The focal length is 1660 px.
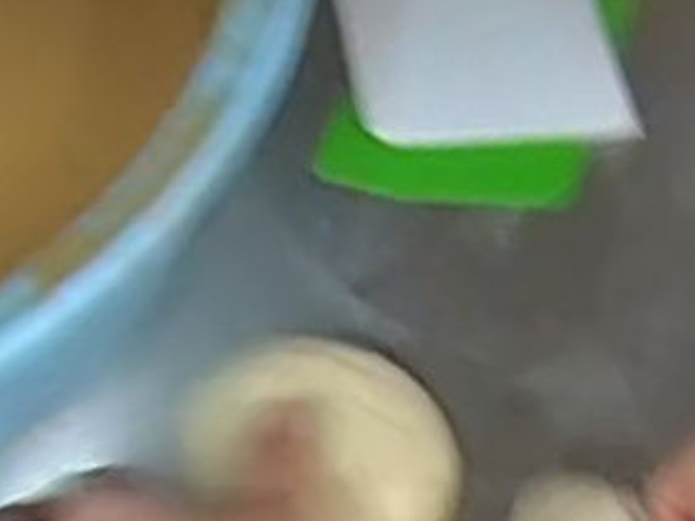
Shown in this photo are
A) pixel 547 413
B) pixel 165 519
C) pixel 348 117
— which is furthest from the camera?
pixel 348 117

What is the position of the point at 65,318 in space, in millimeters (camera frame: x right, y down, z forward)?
(-72, 15, 433)

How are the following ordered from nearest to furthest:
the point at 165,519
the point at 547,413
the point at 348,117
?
the point at 165,519 < the point at 547,413 < the point at 348,117

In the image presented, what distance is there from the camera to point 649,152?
1.985 feet

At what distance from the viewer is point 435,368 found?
56.8cm

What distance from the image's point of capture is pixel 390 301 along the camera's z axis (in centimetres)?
58.1

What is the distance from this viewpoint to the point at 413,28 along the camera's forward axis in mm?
634

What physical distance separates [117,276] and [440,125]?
0.208 metres

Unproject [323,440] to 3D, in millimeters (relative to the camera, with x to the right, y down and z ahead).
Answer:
(-7, 55, 516)

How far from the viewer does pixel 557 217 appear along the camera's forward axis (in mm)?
596

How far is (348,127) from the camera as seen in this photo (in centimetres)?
61.5

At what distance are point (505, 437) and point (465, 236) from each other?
82mm

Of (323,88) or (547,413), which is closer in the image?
(547,413)

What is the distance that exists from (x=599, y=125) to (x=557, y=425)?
4.87 inches

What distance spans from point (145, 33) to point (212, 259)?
0.083m

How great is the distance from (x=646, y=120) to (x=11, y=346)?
0.279 metres

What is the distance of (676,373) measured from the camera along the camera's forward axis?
55.6 centimetres

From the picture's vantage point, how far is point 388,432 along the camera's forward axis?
52.8 cm

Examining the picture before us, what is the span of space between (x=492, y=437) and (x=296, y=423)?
0.072 meters

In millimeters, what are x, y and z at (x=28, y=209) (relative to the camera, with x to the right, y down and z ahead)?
(-107, -17, 567)

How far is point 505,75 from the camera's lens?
0.624 meters

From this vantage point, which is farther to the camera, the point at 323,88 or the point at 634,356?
the point at 323,88

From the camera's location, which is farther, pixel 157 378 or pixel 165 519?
pixel 157 378
